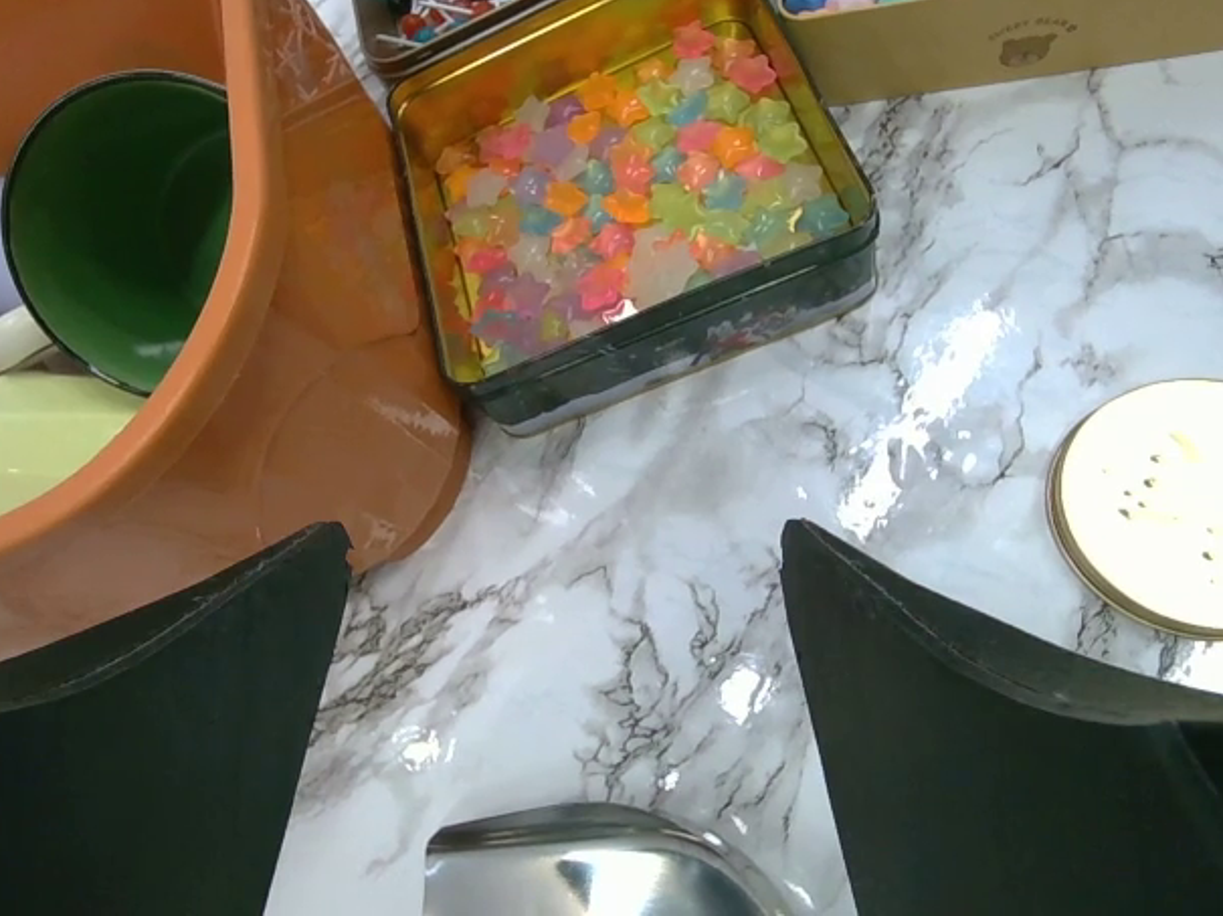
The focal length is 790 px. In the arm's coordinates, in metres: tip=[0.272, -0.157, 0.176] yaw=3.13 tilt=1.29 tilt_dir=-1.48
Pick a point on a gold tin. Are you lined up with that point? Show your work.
Gold tin: at (1139, 486)
Spot straight below the gripper: (714, 654)
Error right in the image ≈ 0.144 m
Error up in the image ≈ 0.045 m
Image right, in the arm's axes = (cos(yaw), sin(yaw)) = (cos(3.13), sin(3.13)) = (-1.000, 0.012)
Image up, in the arm's axes = (-sin(yaw), cos(yaw)) = (-0.012, -1.000)
Move = error right × image right + error up × image up = 0.144 × (-1.000, 0.012) + 0.045 × (-0.012, -1.000) = (-0.145, -0.043) m
Target = tip + move = (0.272, -0.157) + (-0.145, -0.043) = (0.127, -0.200) m
Distance to move = √((-0.145)² + (-0.043)²) = 0.151 m
Lined up (within 0.02 m)? 0.151 ≥ 0.02, so no
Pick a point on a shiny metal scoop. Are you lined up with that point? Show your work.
Shiny metal scoop: at (565, 860)
Spot straight below the gripper: (714, 654)
Error right in the image ≈ -0.057 m
Error up in the image ≈ -0.070 m
Image right, in the arm's axes = (cos(yaw), sin(yaw)) = (cos(3.13), sin(3.13)) = (-1.000, 0.012)
Image up, in the arm's axes = (-sin(yaw), cos(yaw)) = (-0.012, -1.000)
Move = error right × image right + error up × image up = -0.057 × (-1.000, 0.012) + (-0.070) × (-0.012, -1.000) = (0.058, 0.069) m
Target = tip + move = (0.272, -0.157) + (0.058, 0.069) = (0.330, -0.088) m
Distance to move = √(0.058² + 0.069²) = 0.090 m
Lined up (within 0.02 m)? 0.090 ≥ 0.02, so no
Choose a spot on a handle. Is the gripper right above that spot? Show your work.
Handle: at (3, 344)
Spot straight below the gripper: (714, 654)
Error right in the image ≈ -0.211 m
Error up in the image ≈ 0.093 m
Image right, in the arm's axes = (cos(yaw), sin(yaw)) = (cos(3.13), sin(3.13)) = (-1.000, 0.012)
Image up, in the arm's axes = (-sin(yaw), cos(yaw)) = (-0.012, -1.000)
Move = error right × image right + error up × image up = -0.211 × (-1.000, 0.012) + 0.093 × (-0.012, -1.000) = (0.210, -0.096) m
Target = tip + move = (0.272, -0.157) + (0.210, -0.096) = (0.482, -0.253) m
Distance to move = √(0.210² + (-0.096)²) = 0.231 m
Lined up (within 0.02 m)? 0.231 ≥ 0.02, so no
